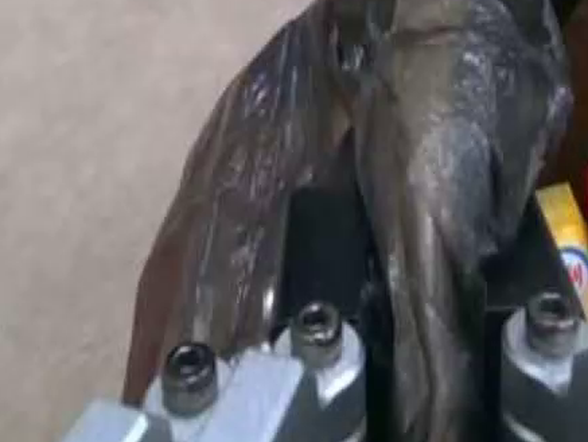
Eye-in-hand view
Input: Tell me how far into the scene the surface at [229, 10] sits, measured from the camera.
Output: about 84.6 cm
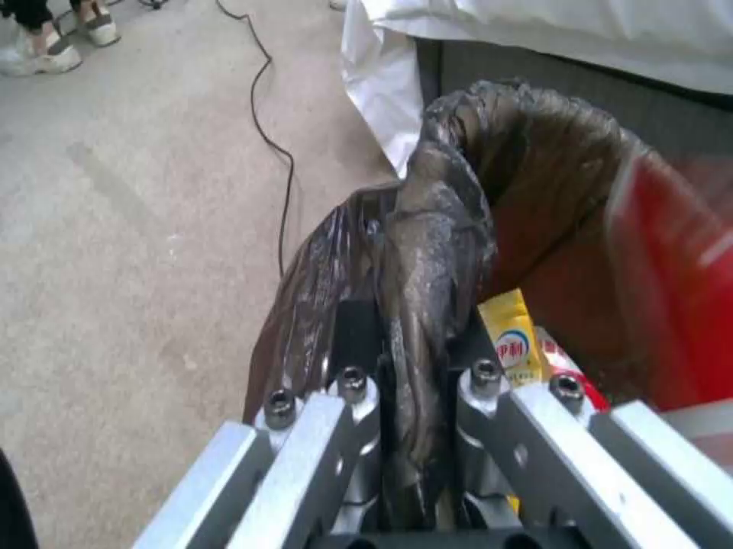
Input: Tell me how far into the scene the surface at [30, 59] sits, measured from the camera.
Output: about 124.7 cm
